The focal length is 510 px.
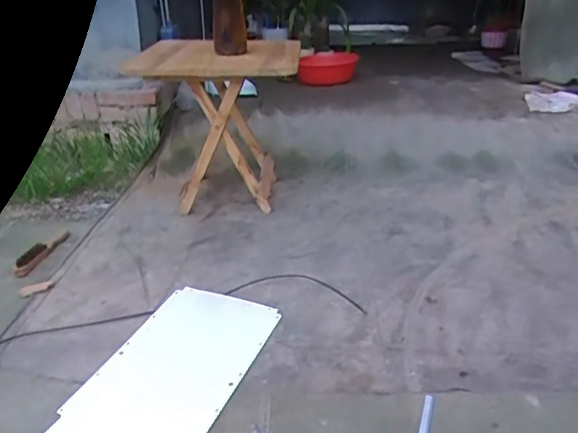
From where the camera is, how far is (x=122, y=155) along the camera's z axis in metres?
1.91

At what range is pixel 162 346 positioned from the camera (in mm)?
1089

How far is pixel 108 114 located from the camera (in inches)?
79.67

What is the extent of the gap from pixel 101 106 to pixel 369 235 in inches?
48.78

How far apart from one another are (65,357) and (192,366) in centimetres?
27.0

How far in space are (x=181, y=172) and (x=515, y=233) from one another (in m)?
1.21

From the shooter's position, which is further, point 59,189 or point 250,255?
point 59,189

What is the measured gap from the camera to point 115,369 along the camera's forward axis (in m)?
1.04

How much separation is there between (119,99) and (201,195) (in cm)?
62.2

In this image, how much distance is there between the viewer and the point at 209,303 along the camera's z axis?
123.0 centimetres

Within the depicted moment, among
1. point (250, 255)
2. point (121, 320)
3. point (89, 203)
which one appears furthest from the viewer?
point (89, 203)

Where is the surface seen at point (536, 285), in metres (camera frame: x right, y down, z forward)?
(0.626, 0.174, 1.296)

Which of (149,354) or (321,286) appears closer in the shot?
(149,354)

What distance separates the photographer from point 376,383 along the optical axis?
1.01m

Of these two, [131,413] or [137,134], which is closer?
[131,413]

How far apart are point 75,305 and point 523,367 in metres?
1.01

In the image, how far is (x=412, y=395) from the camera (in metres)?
0.98

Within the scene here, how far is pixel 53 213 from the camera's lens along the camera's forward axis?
1682 mm

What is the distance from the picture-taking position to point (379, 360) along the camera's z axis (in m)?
1.05

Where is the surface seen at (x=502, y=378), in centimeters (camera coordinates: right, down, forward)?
(41.9, 31.8, 100.9)

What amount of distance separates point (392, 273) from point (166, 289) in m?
0.58

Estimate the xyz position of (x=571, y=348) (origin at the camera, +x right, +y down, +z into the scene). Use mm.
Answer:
(591, 276, 1074)

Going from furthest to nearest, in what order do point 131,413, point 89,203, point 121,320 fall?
point 89,203, point 121,320, point 131,413
